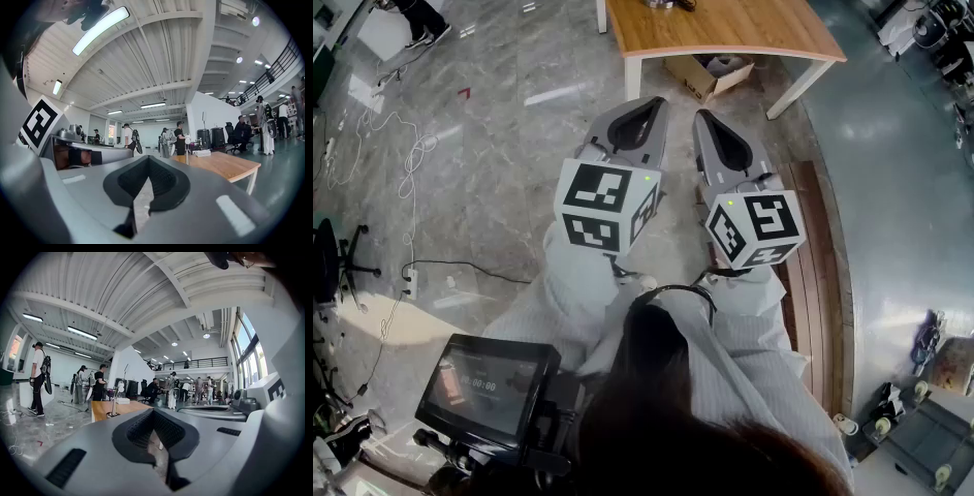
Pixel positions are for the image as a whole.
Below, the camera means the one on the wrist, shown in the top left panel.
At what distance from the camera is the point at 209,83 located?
648.4 cm

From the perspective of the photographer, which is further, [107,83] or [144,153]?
[144,153]

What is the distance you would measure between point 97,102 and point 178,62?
169.76 inches

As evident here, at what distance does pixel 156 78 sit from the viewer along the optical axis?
219.9 cm

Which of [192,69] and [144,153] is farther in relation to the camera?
[144,153]

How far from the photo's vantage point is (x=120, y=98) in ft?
9.937

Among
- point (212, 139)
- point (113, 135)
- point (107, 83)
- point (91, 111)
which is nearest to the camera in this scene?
point (107, 83)

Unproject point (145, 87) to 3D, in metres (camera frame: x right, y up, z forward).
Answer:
(-0.214, 1.303, 2.636)

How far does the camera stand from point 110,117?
5423 mm

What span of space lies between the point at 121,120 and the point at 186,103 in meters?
5.172

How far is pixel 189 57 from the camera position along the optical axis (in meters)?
1.395

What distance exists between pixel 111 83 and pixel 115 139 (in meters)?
4.459

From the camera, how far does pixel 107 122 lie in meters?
5.217

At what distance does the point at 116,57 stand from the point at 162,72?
1.396m

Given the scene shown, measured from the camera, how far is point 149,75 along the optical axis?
2089 mm

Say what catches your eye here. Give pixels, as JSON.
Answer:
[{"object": "lamp", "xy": [187, 153]}]

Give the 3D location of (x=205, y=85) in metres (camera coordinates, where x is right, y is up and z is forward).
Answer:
(6.496, 4.085, 6.808)

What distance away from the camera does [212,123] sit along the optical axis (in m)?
3.422
